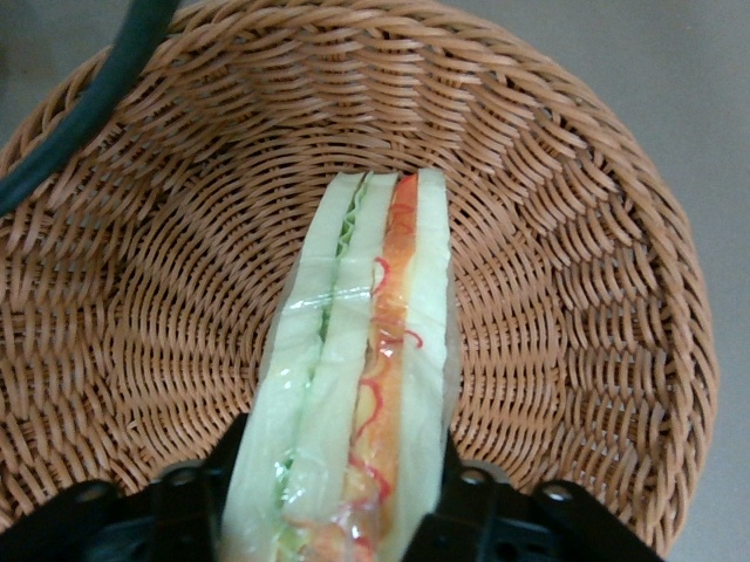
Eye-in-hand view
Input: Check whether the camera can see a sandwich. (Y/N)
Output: Y
